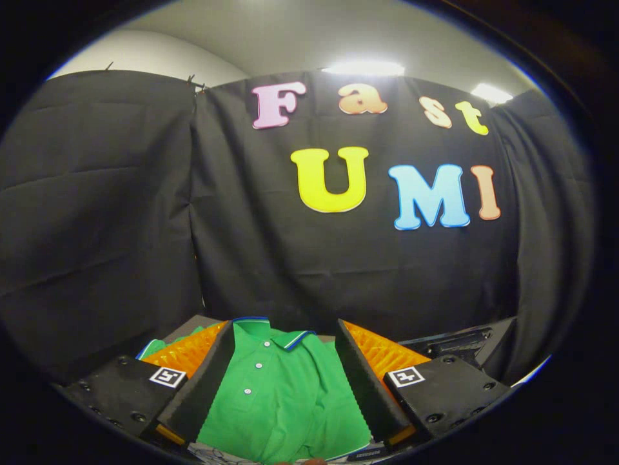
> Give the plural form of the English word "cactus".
Cacti or cactuses
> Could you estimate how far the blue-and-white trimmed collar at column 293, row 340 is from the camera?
Seen from the camera, the blue-and-white trimmed collar at column 293, row 340 lies at a depth of 0.272 meters.
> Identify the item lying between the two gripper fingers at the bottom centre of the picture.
It is a green polo shirt with a buttoned front.
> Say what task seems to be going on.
Handling clothing, possibly folding it
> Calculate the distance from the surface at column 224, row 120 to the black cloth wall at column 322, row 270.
The Euclidean distance from the surface at column 224, row 120 to the black cloth wall at column 322, row 270 measures 0.937 meters.
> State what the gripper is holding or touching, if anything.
Nothing clearly gripped; the jaws are open
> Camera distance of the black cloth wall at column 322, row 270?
The distance between the camera and the black cloth wall at column 322, row 270 comes out to 0.884 meters.
